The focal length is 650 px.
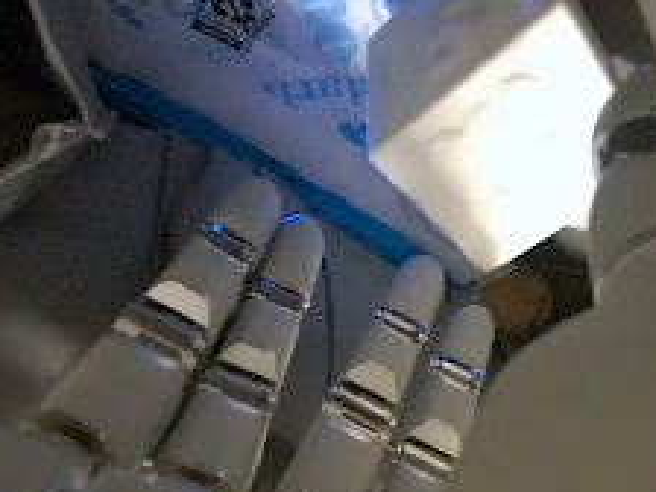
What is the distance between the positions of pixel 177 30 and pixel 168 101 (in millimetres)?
32

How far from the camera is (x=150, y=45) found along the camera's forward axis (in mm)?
242

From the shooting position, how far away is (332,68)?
0.24m

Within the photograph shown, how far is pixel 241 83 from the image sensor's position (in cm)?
25.1

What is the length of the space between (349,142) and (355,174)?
1.5 centimetres

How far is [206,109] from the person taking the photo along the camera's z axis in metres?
0.26

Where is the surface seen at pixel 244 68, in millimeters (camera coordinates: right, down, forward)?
(-28, -56, 245)

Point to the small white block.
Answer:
[478,103]

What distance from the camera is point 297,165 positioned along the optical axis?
0.28m

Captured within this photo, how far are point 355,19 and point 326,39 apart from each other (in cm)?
1.4

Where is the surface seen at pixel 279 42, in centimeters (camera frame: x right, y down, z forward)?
(-1.5, -6.0, 23.1)

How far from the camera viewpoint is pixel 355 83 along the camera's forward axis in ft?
0.79

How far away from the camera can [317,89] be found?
0.25m

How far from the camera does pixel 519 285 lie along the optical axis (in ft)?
1.10
